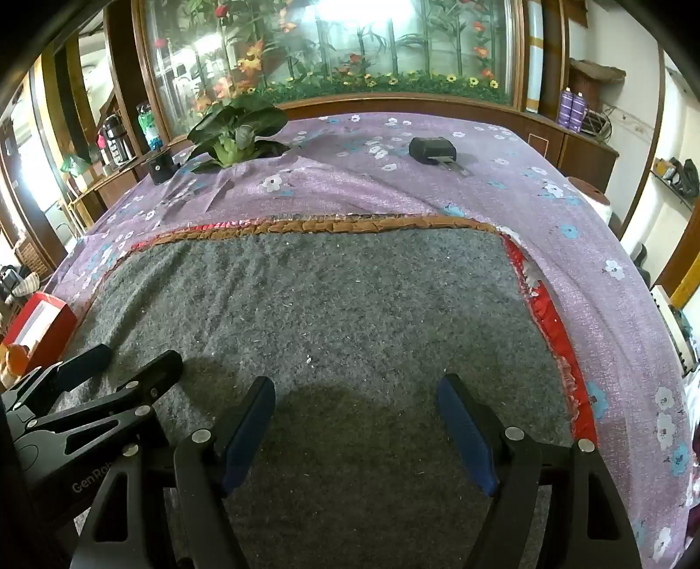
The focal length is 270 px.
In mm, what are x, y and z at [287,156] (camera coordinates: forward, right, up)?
(305, -86, 202)

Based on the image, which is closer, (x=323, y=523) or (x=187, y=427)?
(x=323, y=523)

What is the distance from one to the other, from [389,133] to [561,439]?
1.537ft

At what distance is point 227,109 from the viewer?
0.260 m

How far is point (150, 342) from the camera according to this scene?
0.485ft

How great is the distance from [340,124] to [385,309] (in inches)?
18.84

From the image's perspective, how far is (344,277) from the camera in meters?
0.167

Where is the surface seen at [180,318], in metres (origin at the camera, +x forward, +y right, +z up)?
(0.158, -0.119, -0.005)

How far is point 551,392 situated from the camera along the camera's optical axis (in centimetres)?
10.4

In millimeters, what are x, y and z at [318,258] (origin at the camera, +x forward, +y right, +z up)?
(179, -23, 35)

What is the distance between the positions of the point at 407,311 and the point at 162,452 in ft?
0.433

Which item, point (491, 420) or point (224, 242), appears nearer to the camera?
point (491, 420)

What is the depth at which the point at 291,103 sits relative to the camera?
94.2cm

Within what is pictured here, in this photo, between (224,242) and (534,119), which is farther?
(534,119)

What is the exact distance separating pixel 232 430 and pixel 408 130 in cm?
49.6

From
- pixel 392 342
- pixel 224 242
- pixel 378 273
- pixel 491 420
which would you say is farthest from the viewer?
pixel 224 242

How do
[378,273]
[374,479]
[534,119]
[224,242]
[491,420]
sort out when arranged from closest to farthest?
[491,420] → [374,479] → [378,273] → [224,242] → [534,119]

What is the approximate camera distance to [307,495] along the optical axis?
9.3 centimetres

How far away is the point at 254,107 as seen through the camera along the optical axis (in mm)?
279

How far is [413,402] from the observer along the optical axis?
0.115 m

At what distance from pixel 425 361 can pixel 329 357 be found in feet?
0.157

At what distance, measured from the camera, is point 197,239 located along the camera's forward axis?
0.677ft

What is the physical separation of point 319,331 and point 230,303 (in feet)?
0.217
